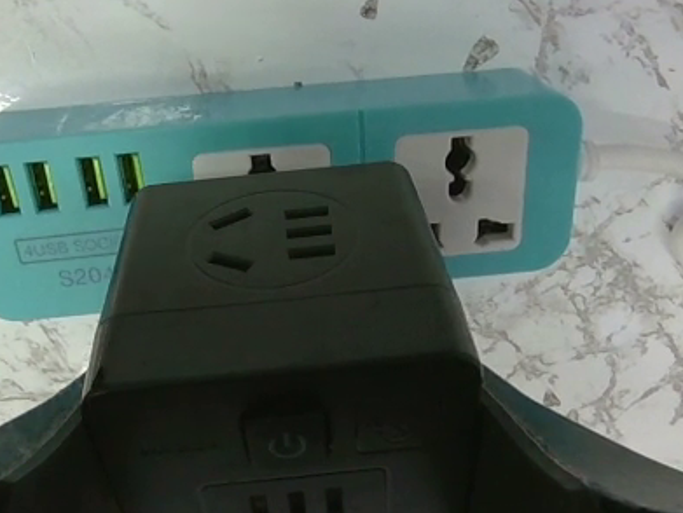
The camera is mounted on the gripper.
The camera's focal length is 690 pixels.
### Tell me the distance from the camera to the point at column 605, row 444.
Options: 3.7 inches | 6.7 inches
3.7 inches

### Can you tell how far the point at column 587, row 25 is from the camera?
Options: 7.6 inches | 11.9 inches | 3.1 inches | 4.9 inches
7.6 inches

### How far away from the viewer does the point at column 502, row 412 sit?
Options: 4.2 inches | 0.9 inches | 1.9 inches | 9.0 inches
4.2 inches

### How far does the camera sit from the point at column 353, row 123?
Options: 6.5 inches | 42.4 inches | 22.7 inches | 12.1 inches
6.5 inches

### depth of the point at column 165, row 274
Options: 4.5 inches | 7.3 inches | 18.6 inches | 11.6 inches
4.5 inches

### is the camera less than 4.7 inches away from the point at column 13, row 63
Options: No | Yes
No

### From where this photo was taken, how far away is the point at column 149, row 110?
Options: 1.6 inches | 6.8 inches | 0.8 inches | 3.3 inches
6.8 inches

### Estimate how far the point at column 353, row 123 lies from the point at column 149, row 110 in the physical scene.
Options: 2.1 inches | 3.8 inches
2.1 inches

